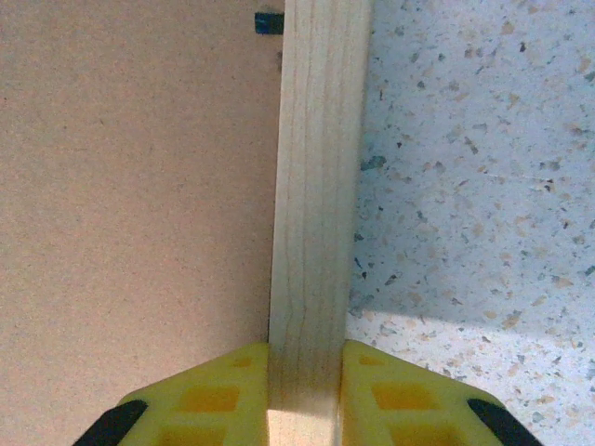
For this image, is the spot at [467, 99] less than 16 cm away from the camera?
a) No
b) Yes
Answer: b)
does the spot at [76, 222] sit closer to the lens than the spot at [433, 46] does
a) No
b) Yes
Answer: a)
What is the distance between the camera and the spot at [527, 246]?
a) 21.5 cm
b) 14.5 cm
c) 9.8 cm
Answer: c)
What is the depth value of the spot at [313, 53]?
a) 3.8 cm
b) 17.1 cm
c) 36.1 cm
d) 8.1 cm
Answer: d)
